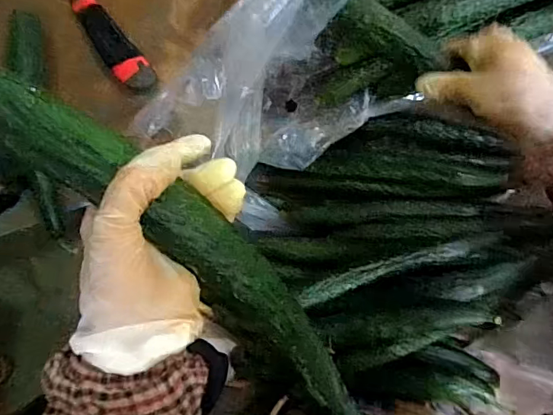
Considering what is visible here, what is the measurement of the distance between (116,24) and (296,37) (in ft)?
0.793

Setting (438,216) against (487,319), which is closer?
(487,319)

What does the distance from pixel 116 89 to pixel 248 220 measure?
0.227 meters

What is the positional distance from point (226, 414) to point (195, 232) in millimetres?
463

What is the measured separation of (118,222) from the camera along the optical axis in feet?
0.751

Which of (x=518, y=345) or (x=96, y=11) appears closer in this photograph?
(x=96, y=11)

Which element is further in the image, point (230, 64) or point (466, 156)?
point (466, 156)

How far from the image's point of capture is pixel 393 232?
23.60 inches

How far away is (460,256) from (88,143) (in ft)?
1.535

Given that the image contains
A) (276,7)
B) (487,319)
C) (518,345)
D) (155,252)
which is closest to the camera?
(155,252)

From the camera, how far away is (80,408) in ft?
0.708

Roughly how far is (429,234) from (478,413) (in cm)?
25.5

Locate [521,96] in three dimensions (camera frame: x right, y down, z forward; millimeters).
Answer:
(188, -86, 357)

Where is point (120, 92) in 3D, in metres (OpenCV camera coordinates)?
(-0.183, -0.135, 0.544)

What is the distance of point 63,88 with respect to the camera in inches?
21.55

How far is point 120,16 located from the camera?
1.836ft

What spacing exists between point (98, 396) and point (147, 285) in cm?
5.3

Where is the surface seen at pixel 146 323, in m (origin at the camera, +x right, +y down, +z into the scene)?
(-0.063, 0.056, 0.234)

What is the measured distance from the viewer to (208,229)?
0.887ft

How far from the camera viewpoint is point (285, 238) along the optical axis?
2.004 feet

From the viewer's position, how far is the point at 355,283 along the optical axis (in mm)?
556

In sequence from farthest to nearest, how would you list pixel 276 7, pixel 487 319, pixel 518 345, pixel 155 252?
pixel 518 345
pixel 487 319
pixel 276 7
pixel 155 252

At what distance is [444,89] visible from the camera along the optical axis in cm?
40.5
